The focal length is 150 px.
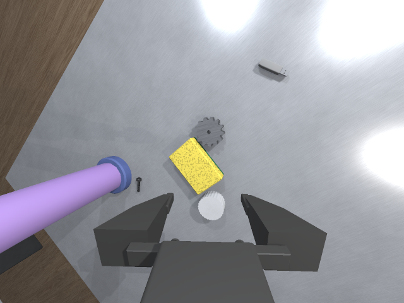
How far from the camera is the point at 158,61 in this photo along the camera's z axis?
0.288 meters

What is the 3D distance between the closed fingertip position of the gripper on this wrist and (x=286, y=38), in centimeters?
26.2

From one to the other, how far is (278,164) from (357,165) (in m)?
0.111

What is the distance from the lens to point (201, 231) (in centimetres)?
33.6

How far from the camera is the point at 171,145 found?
31.5 cm

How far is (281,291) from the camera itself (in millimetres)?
312

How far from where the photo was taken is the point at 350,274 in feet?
0.880

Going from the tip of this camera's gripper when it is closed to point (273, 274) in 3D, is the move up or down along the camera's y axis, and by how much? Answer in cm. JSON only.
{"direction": "down", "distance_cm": 20.9}

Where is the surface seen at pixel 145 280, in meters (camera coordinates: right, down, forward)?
(-0.160, 0.361, 0.420)

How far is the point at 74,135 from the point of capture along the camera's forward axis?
386 millimetres

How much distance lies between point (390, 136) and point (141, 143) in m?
0.423

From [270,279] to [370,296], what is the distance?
0.161 meters

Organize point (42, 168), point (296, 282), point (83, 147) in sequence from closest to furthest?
point (296, 282)
point (83, 147)
point (42, 168)

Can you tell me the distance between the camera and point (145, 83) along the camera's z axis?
0.305 m

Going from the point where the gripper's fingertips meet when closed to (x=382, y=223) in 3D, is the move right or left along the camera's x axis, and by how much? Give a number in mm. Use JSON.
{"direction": "right", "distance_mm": 283}

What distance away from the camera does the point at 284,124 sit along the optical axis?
0.821ft

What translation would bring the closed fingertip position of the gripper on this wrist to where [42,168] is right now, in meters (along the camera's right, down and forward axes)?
(-0.479, 0.007, 0.304)

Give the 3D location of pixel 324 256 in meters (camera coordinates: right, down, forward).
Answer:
(0.224, 0.192, 0.274)

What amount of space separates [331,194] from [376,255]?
0.127m

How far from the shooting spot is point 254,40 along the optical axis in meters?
0.239

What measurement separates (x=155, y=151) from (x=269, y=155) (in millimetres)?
228

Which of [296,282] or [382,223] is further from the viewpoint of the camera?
[296,282]

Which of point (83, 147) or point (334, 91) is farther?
point (83, 147)

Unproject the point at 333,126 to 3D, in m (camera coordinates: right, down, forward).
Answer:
(0.204, -0.040, 0.232)

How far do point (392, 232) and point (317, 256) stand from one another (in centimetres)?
28.9

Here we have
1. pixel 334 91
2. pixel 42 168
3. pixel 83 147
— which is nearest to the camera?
pixel 334 91
